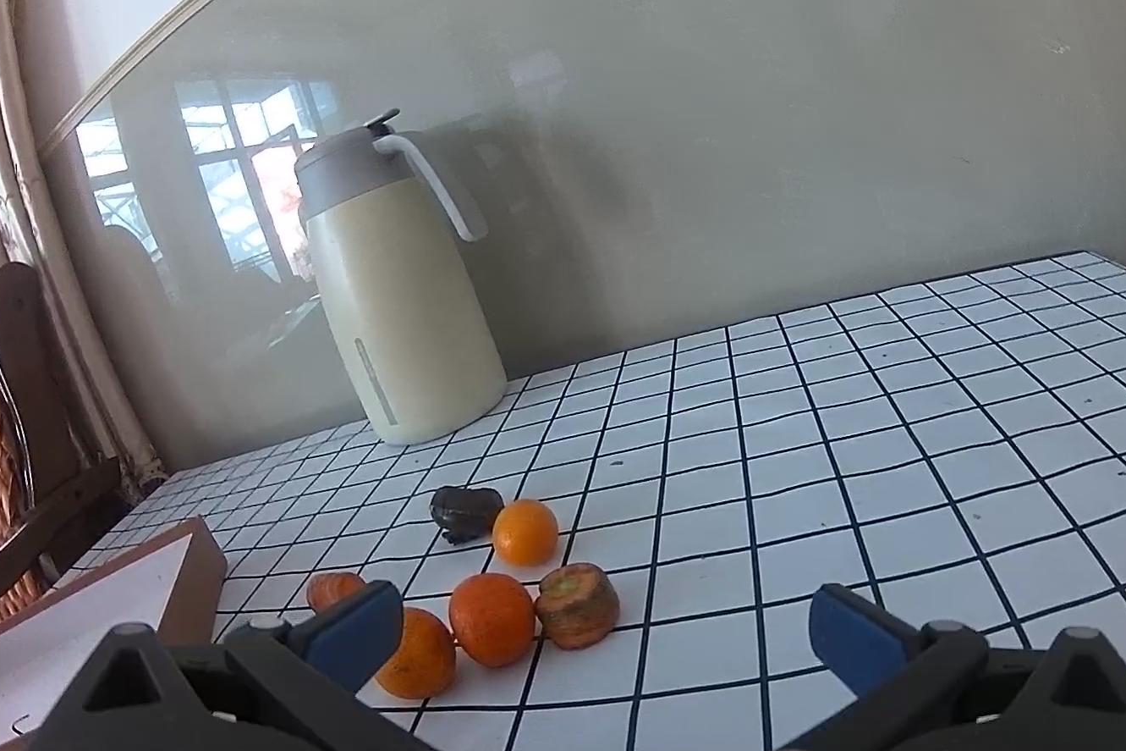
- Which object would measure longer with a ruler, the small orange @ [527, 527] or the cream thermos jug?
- The cream thermos jug.
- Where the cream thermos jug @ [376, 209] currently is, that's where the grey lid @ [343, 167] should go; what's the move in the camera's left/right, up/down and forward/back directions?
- Right: 26 mm; down: 34 mm; forward: 18 mm.
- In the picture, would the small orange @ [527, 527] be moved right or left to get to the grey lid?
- Left.
